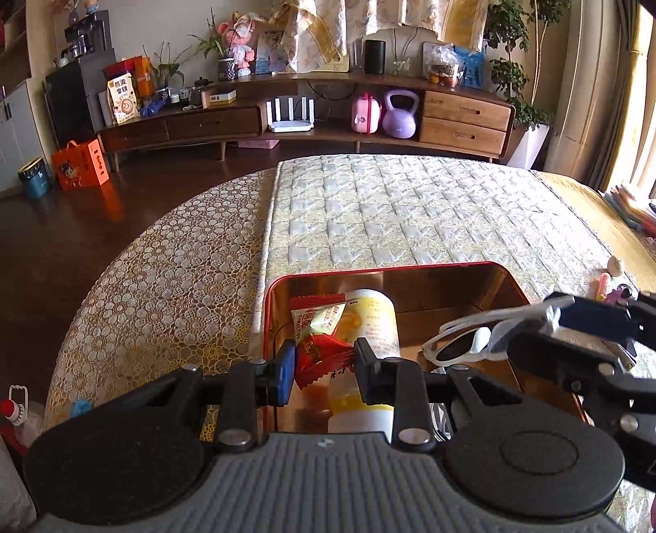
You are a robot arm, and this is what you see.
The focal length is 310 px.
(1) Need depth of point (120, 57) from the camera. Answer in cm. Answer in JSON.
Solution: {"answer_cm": 137.5}
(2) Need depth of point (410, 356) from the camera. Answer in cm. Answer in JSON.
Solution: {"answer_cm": 22.4}
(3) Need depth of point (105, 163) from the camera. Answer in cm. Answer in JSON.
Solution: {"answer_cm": 159.3}
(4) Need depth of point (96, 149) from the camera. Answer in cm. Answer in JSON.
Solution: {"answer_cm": 143.6}
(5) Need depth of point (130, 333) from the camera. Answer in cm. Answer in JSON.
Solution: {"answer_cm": 24.3}
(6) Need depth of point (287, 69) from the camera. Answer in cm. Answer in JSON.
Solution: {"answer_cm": 144.0}
